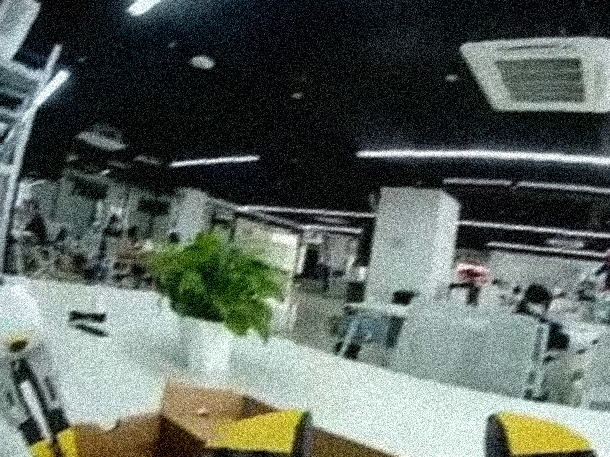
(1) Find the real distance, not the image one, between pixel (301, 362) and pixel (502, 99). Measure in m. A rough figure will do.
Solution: 2.5 meters
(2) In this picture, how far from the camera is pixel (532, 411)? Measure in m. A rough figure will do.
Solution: 0.8 meters
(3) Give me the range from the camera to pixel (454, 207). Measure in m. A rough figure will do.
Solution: 5.5 meters
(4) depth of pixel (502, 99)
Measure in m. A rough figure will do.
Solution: 2.6 meters
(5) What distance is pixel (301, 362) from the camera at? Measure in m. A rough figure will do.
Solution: 1.1 meters
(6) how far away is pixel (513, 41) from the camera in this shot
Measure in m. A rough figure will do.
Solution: 1.9 meters
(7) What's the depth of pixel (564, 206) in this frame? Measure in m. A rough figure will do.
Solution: 4.6 meters
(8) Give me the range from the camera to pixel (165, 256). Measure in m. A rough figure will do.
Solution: 0.9 meters
